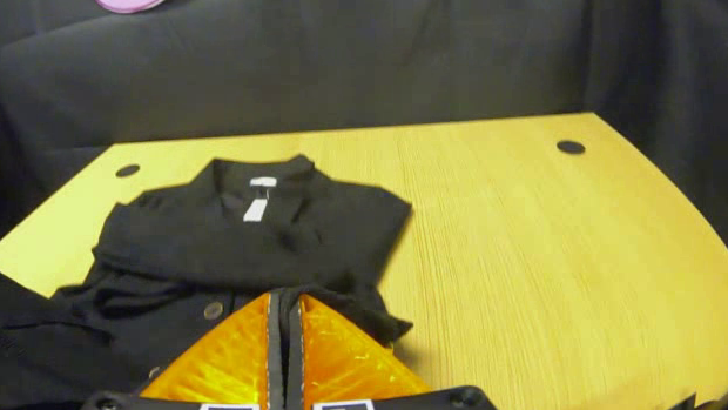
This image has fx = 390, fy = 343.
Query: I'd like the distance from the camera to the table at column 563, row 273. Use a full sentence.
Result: Along the camera's viewing axis, the table at column 563, row 273 is 37.5 cm out.
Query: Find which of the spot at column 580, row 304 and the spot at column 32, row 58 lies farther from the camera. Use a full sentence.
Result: In this photo, of the spot at column 580, row 304 and the spot at column 32, row 58, the more distant one is the spot at column 32, row 58.
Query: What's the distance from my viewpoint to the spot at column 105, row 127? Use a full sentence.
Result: In camera coordinates, the spot at column 105, row 127 has a depth of 77.6 cm.
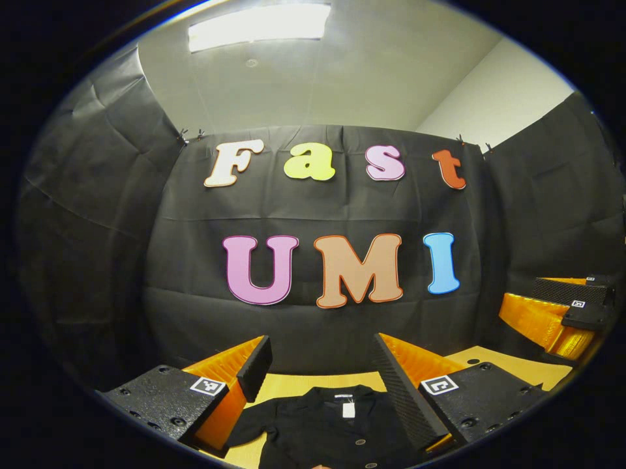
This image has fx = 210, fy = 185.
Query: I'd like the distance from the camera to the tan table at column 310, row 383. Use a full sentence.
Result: Along the camera's viewing axis, the tan table at column 310, row 383 is 54.0 cm out.
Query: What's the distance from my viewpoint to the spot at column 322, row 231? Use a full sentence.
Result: In camera coordinates, the spot at column 322, row 231 has a depth of 76.5 cm.
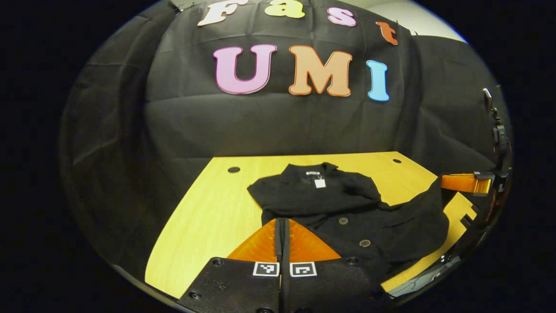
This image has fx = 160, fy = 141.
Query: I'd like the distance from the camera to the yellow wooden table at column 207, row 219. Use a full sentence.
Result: Along the camera's viewing axis, the yellow wooden table at column 207, row 219 is 32.1 cm out.
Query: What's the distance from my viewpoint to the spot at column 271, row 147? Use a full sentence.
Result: In camera coordinates, the spot at column 271, row 147 has a depth of 74.1 cm.
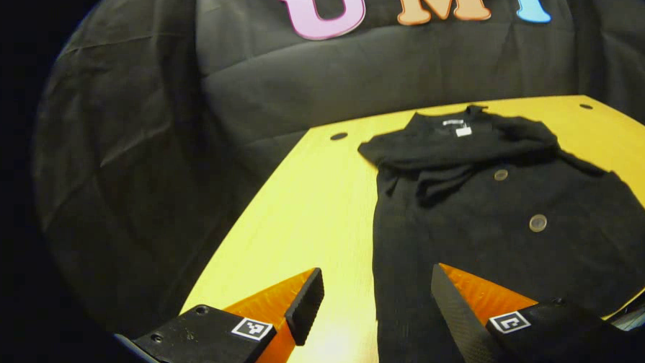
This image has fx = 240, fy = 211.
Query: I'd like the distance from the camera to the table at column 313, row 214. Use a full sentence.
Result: Along the camera's viewing axis, the table at column 313, row 214 is 34.6 cm out.
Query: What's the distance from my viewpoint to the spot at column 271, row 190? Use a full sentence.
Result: In camera coordinates, the spot at column 271, row 190 has a depth of 45.6 cm.
